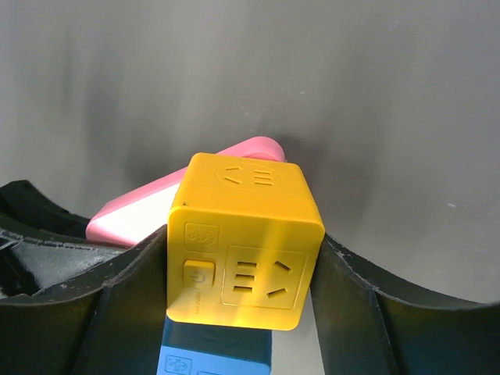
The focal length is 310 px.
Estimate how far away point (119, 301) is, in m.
0.08
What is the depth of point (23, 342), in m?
0.05
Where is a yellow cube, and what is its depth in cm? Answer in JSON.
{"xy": [245, 234], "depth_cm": 11.3}
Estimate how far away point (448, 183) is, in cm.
16.7
